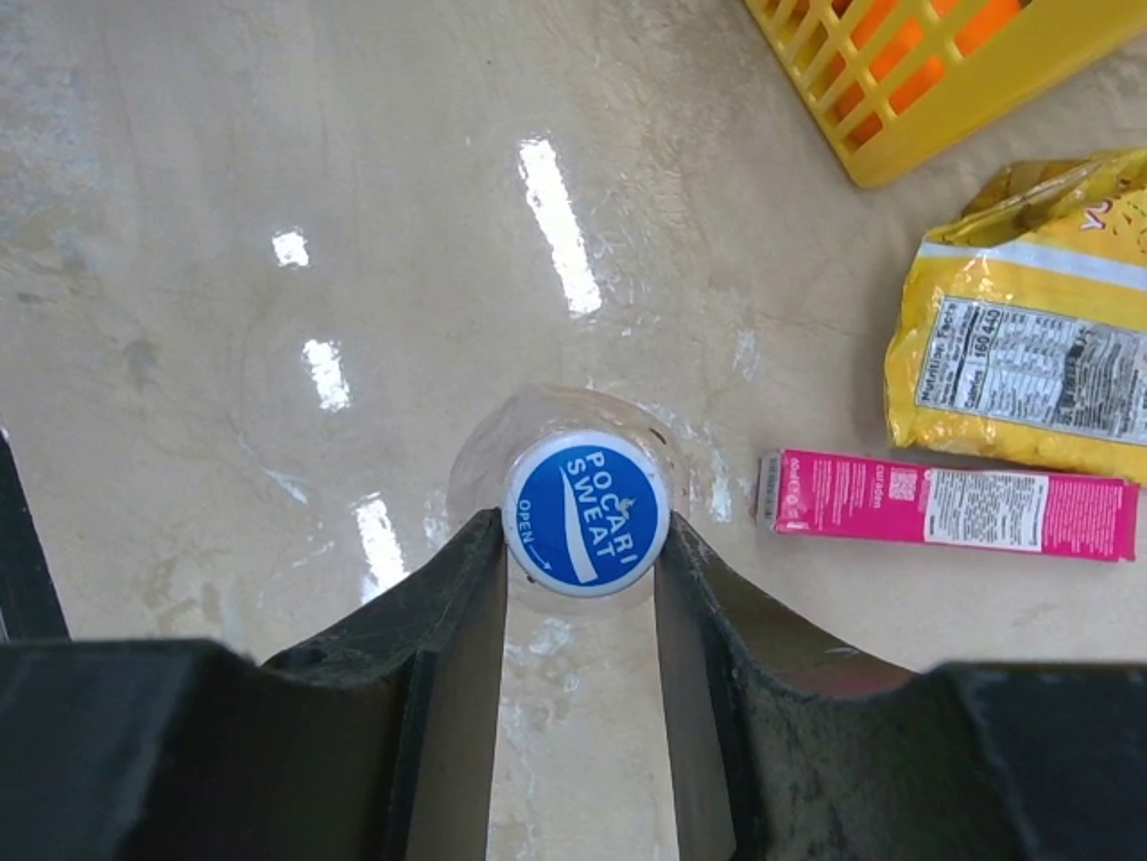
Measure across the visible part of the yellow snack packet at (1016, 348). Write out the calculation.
Physical size ≈ 14.1 cm
Edge pixels: (1016, 165), (1016, 460)
Apparent size = 460 - 165 = 295 px
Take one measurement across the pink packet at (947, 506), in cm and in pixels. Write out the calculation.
Physical size ≈ 3.2 cm
Edge pixels: (944, 543), (951, 470)
Apparent size = sqrt((951 - 944)^2 + (543 - 470)^2) = 73 px
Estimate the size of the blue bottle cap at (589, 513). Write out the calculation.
Physical size ≈ 3.0 cm
Edge pixels: (502, 513), (669, 513)
Apparent size = 669 - 502 = 167 px
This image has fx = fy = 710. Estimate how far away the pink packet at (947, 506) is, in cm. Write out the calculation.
Depth = focal length * physical size / apparent size = 710 * 3.2 / 73 = 31.1 cm
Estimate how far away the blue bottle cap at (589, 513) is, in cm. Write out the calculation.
Depth = focal length * physical size / apparent size = 710 * 3.0 / 167 = 12.8 cm
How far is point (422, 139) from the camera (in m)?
0.34
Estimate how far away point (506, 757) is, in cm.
33.0
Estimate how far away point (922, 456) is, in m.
0.34
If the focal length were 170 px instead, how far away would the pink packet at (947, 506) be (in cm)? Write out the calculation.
Depth = focal length * physical size / apparent size = 170 * 3.2 / 73 = 7.5 cm
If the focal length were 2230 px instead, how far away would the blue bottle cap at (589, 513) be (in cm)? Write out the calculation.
Depth = focal length * physical size / apparent size = 2230 * 3.0 / 167 = 40.1 cm
